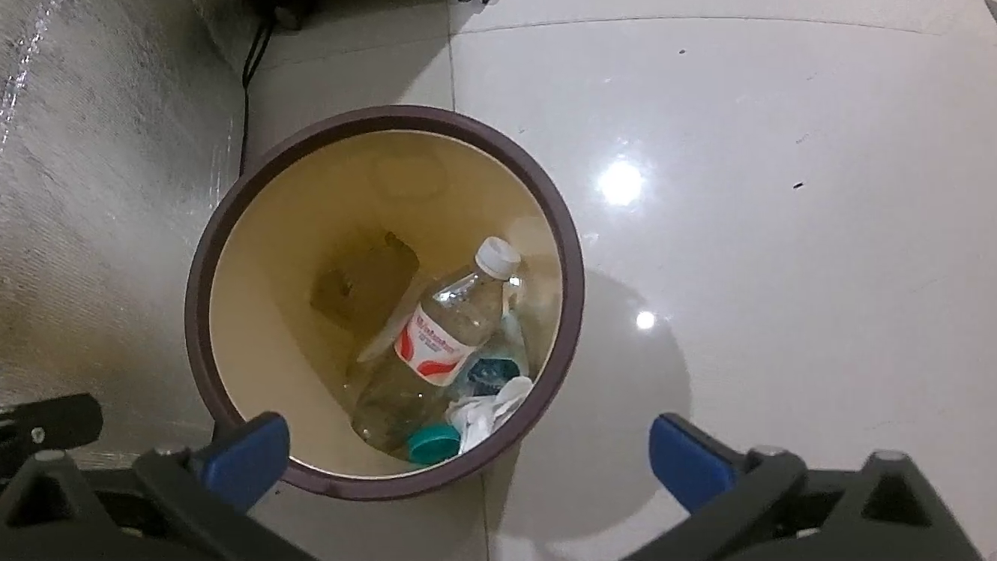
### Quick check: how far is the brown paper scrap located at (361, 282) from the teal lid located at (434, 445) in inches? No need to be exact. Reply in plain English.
It's about 6 inches.

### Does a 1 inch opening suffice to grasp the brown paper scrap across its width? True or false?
False.

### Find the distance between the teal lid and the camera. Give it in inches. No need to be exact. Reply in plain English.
20 inches.

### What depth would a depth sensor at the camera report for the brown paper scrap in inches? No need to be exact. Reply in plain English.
Around 18 inches.

